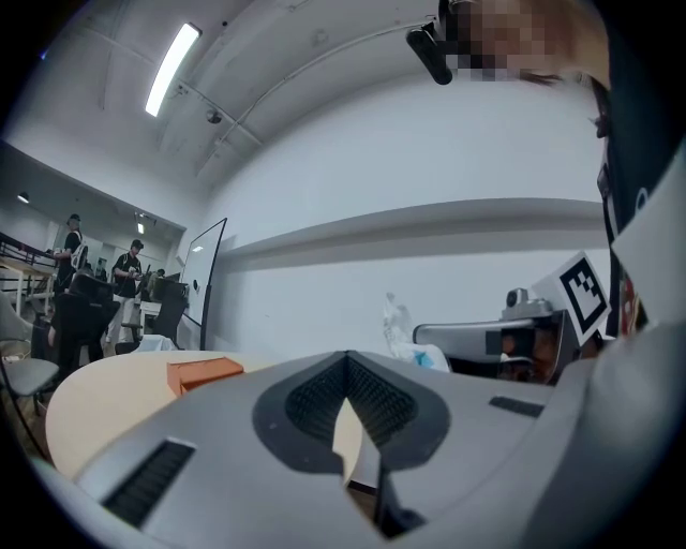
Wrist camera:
Q1. Find the distance between point x=255, y=303 and point x=342, y=239. In centimetres, please.
A1. 83.4 cm

Q2. Point x=242, y=316 vs point x=240, y=153: is the first one nearer the camera? (Y/N)
A2. Y

Q3. 400 cm: is point x=217, y=177 farther than that from the camera? (Y/N)
A3. N

Q4. distance from point x=215, y=379 to point x=242, y=316 in centimetres?
A4. 90.4 cm

Q5. Between point x=293, y=309 and point x=217, y=177, how far is it in centimetres?
A5. 309.1 cm

Q6. i need the depth for point x=255, y=303
In centimetres, please.
A6. 114.7 cm

Q7. Give me the depth of point x=293, y=309. In centimetres, please.
A7. 95.6 cm

